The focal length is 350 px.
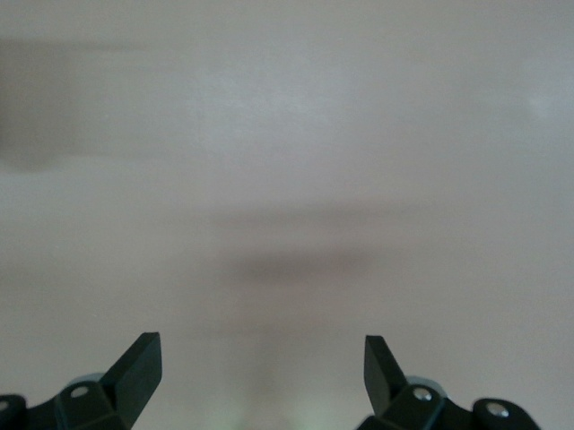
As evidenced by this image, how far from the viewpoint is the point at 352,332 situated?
2.108 feet

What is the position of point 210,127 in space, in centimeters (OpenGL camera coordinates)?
(-12.9, 14.6, -56.8)

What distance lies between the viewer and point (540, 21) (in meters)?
0.550

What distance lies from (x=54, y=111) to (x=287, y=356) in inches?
22.92

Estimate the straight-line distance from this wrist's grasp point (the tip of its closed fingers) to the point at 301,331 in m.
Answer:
0.501

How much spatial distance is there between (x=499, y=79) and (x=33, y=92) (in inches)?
29.71

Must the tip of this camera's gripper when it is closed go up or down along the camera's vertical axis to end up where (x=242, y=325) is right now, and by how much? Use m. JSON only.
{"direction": "down", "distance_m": 0.140}

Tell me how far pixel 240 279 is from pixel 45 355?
39.1 centimetres

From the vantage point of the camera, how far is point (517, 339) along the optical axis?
0.655m

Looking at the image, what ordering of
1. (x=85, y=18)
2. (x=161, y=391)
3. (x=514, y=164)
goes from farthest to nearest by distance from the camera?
(x=161, y=391), (x=514, y=164), (x=85, y=18)

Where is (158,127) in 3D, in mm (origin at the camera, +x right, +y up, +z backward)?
(-214, 145, -566)

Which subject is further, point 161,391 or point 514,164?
point 161,391

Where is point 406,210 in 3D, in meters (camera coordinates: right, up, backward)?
(0.204, 0.011, -0.602)

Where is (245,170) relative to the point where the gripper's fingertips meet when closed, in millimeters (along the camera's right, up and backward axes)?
(-63, 136, -419)

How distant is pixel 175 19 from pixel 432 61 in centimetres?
41.4

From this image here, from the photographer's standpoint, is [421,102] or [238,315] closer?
[421,102]

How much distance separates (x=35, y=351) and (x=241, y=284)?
1.320 feet

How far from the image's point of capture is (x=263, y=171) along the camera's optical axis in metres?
0.583

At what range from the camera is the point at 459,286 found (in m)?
0.631

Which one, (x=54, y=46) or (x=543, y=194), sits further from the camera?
(x=543, y=194)

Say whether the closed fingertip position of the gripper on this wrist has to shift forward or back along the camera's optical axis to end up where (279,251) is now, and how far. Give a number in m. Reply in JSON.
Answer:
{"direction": "forward", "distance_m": 0.446}

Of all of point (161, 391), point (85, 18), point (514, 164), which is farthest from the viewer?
point (161, 391)

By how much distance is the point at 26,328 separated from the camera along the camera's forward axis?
623mm

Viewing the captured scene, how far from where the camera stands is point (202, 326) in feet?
2.074

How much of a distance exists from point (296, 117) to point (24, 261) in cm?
53.2

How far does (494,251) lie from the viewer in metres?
0.620

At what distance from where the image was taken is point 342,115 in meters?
0.570
